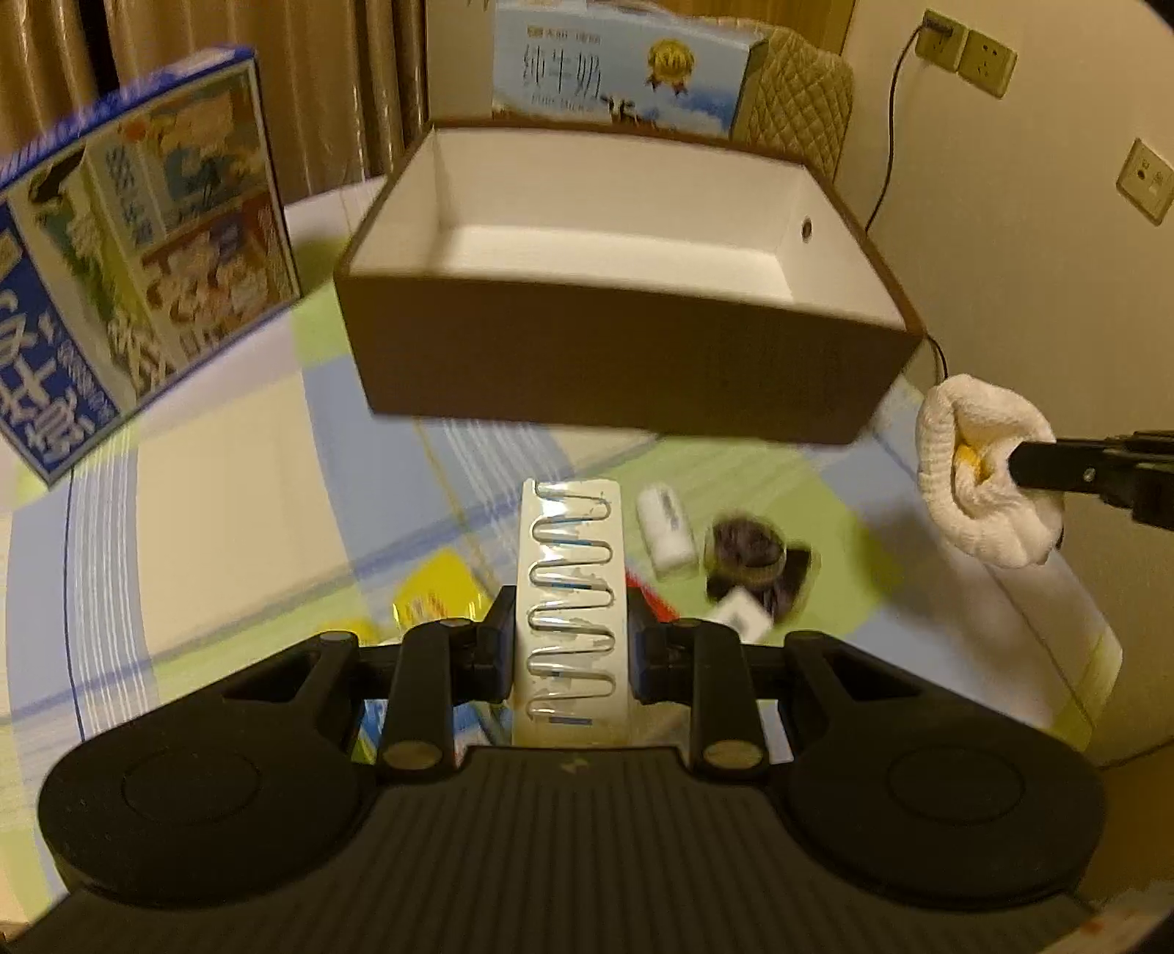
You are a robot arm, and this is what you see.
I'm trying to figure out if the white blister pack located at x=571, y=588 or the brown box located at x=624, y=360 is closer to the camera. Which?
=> white blister pack
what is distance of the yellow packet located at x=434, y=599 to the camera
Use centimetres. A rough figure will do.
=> 27
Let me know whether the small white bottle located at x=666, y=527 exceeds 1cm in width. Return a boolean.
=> True
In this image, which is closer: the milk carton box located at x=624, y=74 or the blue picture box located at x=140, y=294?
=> blue picture box
